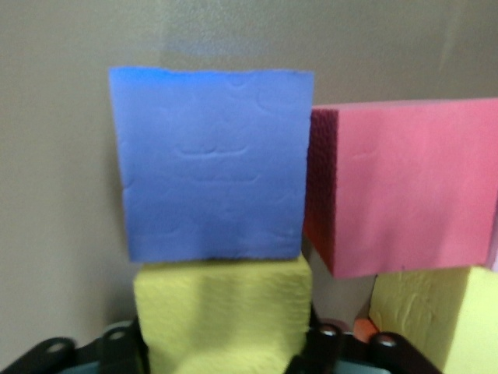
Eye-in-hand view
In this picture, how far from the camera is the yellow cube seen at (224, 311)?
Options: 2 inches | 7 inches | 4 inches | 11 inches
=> 4 inches
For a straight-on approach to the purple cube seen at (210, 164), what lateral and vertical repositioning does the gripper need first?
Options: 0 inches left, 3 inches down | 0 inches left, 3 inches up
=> 0 inches left, 3 inches up
